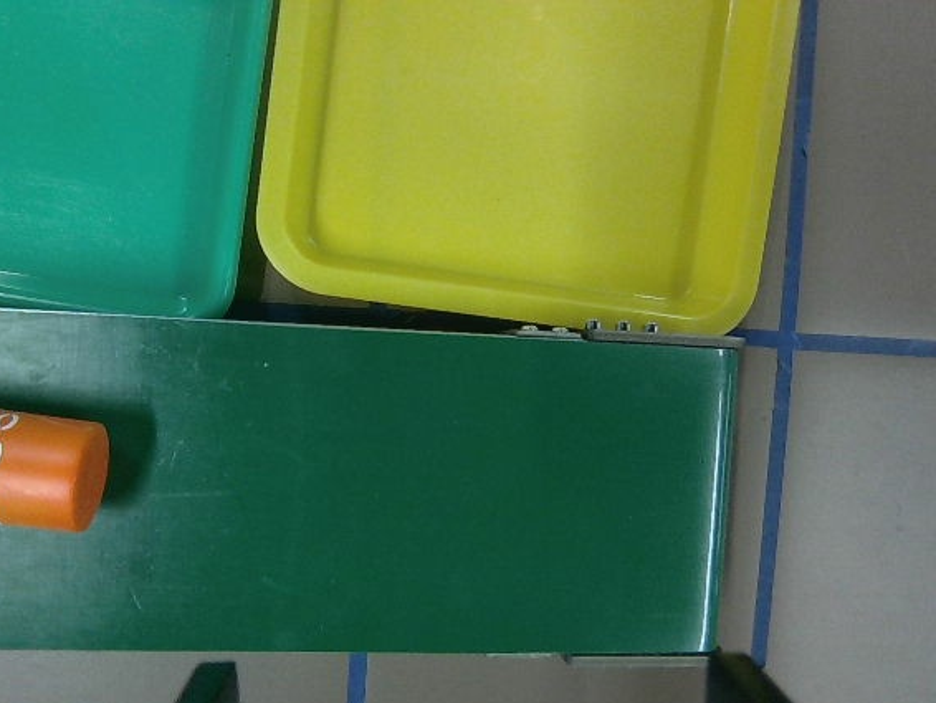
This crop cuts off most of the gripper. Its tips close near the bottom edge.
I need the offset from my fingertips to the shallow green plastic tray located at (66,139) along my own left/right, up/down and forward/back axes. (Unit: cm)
18.6 cm left, 16.1 cm up and 24.6 cm forward, relative to the hand.

